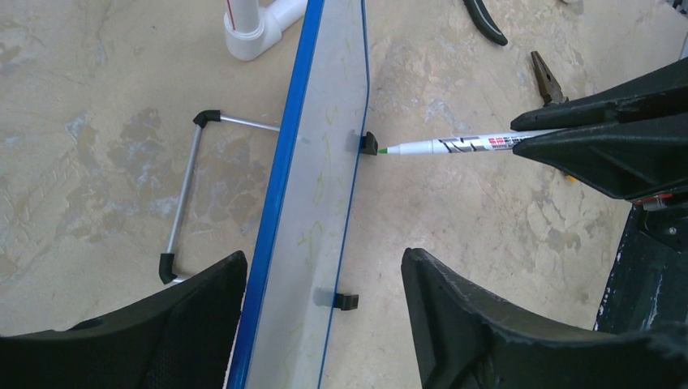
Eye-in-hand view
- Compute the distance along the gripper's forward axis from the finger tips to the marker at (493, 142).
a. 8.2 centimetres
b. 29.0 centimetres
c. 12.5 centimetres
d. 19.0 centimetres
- a
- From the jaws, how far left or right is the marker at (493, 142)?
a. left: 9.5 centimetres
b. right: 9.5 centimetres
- b
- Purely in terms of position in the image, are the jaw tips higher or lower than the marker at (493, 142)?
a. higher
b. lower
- b
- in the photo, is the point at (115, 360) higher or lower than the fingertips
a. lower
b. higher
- a
